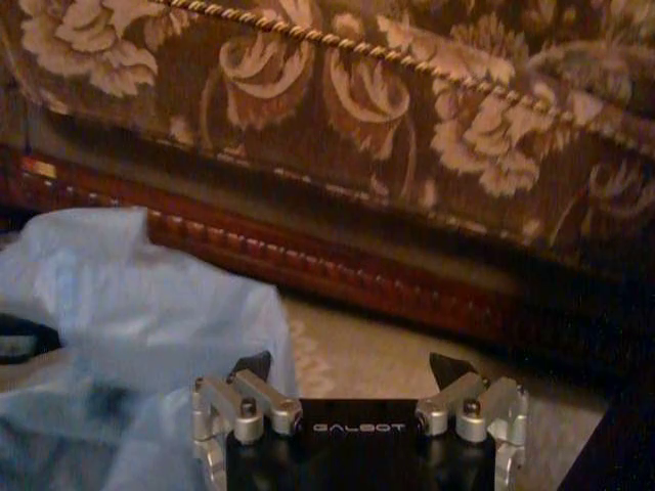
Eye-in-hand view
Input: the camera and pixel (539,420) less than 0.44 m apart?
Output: No
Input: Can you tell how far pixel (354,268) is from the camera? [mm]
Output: 674 mm
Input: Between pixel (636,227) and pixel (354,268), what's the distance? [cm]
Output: 48.7 cm
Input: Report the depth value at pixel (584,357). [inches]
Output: 29.6 in
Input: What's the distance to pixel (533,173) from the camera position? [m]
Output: 0.532 m
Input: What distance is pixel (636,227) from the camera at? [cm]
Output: 56.1 cm
